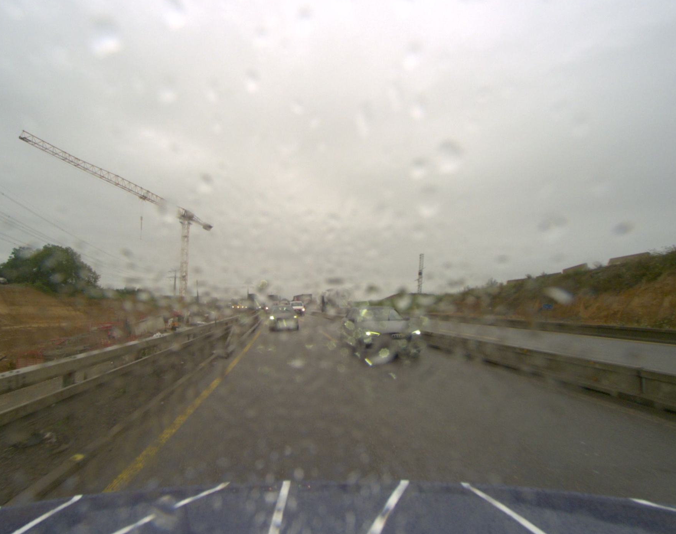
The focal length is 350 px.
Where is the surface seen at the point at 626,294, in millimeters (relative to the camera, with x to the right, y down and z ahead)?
(16661, 1826, 23300)

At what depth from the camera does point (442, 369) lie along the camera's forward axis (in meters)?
8.70

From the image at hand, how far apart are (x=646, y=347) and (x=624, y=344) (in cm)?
59

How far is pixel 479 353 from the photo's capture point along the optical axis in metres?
9.30

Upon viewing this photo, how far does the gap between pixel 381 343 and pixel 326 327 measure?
1309 centimetres

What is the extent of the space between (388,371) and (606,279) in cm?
2371

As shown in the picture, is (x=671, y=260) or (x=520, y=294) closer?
(x=671, y=260)

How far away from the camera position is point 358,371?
27.1ft

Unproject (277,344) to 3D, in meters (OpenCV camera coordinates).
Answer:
(-2.58, 3.18, 13.90)

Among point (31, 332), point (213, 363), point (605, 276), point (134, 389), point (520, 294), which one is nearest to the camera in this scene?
point (134, 389)

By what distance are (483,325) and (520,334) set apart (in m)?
5.61

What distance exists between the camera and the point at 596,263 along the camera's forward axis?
3004 centimetres

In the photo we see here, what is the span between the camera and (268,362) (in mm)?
9505

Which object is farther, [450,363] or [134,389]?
[450,363]

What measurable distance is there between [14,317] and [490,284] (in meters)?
91.5

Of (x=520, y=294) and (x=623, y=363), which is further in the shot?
(x=520, y=294)

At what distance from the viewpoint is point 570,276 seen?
3225 cm

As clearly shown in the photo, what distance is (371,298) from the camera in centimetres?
7848

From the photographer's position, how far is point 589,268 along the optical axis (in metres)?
33.4

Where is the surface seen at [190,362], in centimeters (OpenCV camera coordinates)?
(-410, 260, 884)

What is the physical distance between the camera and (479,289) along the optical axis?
4233 cm

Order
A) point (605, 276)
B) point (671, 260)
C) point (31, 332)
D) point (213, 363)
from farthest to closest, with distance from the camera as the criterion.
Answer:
point (31, 332) → point (605, 276) → point (671, 260) → point (213, 363)

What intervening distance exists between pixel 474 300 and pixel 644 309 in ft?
58.2
